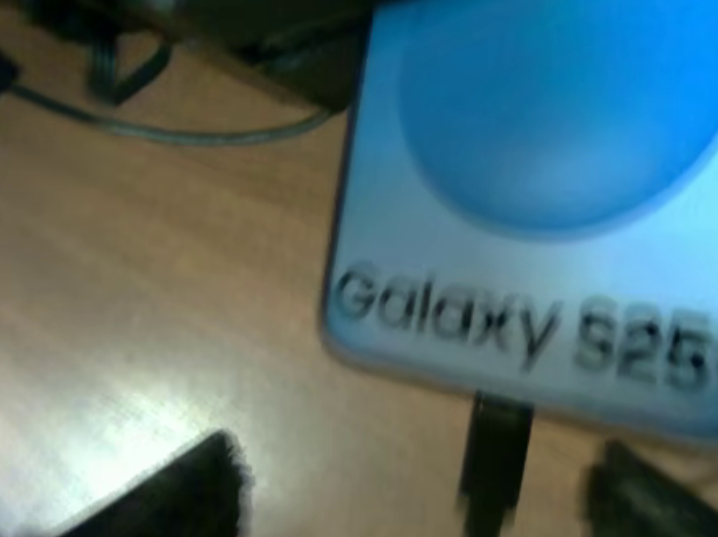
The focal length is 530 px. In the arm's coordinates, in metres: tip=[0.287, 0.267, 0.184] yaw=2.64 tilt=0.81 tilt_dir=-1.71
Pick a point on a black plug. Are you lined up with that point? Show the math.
Black plug: pixel (500, 416)
Going straight down, the gripper lands at: (554, 446)
Gap right in the image: about 0.014 m, after correcting for the viewing angle (in raw pixels, the point is left of the landing spot)
Gap up in the image: about 0.008 m
Image right, in the arm's axes = (cos(yaw), sin(yaw)) = (cos(2.64), sin(2.64)) = (-0.877, 0.481)
Image up, in the arm's axes = (-sin(yaw), cos(yaw)) = (-0.481, -0.877)
Move = gap right * image right + gap up * image up = 0.014 * (-0.877, 0.481) + 0.008 * (-0.481, -0.877) = (-0.016, 0.000) m
New position = tip + move = (0.287, 0.267) + (-0.016, 0.000) = (0.271, 0.267) m
Length of the move = sqrt((-0.016)^2 + 0.000^2) = 0.016 m
Lined up (within 0.02 m)? 0.016 < 0.02, so yes
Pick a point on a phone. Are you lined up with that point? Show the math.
Phone: pixel (580, 149)
Going straight down, the gripper lands at: (554, 446)
Gap right in the image: about 0.034 m
Gap up in the image: about 0.048 m
Image right, in the arm's axes = (cos(yaw), sin(yaw)) = (cos(2.64), sin(2.64)) = (-0.877, 0.481)
Image up, in the arm's axes = (-sin(yaw), cos(yaw)) = (-0.481, -0.877)
Move = gap right * image right + gap up * image up = 0.034 * (-0.877, 0.481) + 0.048 * (-0.481, -0.877) = (-0.053, -0.026) m
New position = tip + move = (0.287, 0.267) + (-0.053, -0.026) = (0.234, 0.241) m
Length of the move = sqrt((-0.053)^2 + (-0.026)^2) = 0.059 m
Lined up (within 0.02 m)? 0.059 >= 0.02, so no
